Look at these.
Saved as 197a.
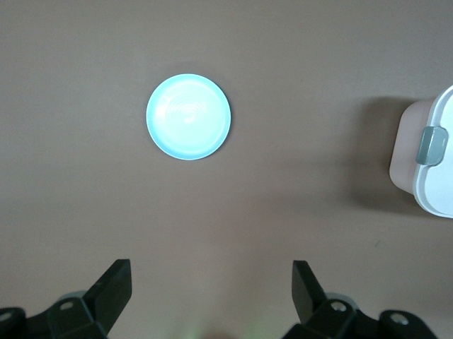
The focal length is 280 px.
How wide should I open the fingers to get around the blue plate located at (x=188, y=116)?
The true width of the blue plate located at (x=188, y=116) is 0.187 meters.

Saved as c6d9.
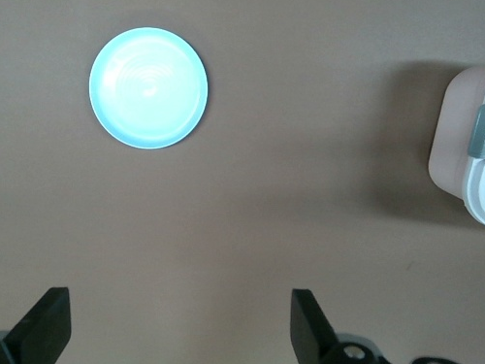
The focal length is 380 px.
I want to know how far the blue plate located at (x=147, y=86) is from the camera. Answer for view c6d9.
From where the picture was taken, the blue plate located at (x=147, y=86) is about 0.593 meters away.

